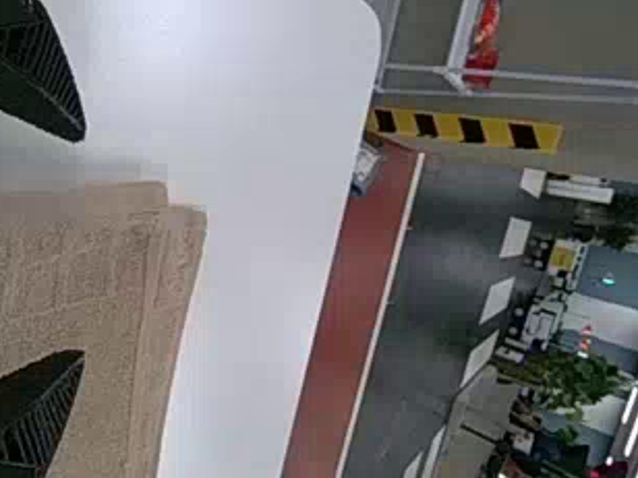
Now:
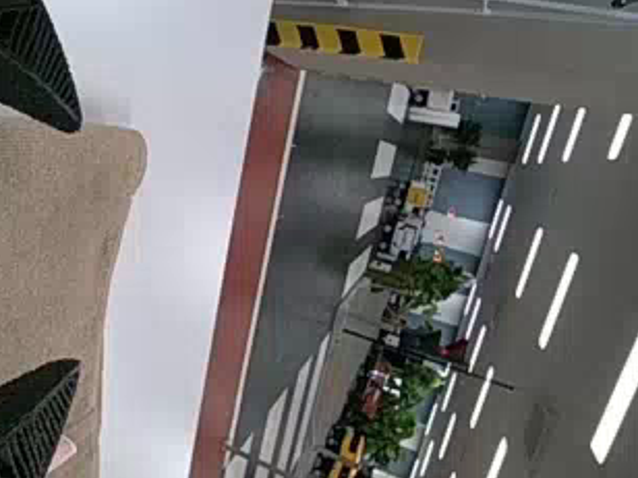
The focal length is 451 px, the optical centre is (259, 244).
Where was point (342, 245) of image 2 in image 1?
[463, 327]
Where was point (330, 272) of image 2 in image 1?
[447, 358]
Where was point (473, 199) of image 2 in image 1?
[632, 283]
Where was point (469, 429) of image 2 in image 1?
out of view
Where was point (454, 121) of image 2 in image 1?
[605, 196]
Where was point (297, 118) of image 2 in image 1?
[414, 197]
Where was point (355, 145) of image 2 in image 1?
[480, 220]
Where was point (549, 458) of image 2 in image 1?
out of view
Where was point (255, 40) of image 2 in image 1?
[331, 204]
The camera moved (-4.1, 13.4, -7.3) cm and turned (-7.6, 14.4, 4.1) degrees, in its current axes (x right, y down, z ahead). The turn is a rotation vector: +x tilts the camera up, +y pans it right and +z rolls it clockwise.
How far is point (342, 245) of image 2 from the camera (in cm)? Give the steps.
Match in image 1: (463, 327)
Lens distortion: small
Corrected for the turn = (463, 327) rotated by (7.6, -14.4, -4.1) degrees = (339, 253)
Parallax in y = 253 − 245 = 8 px, too small to triangulate
Depth by eye ≈ 580.9 cm
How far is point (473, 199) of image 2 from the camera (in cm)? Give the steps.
Match in image 1: (632, 283)
Lens distortion: small
Corrected for the turn = (632, 283) rotated by (7.6, -14.4, -4.1) degrees = (471, 202)
Parallax in y = 202 − 199 = 3 px, too small to triangulate
Depth by eye ≈ 1280.2 cm
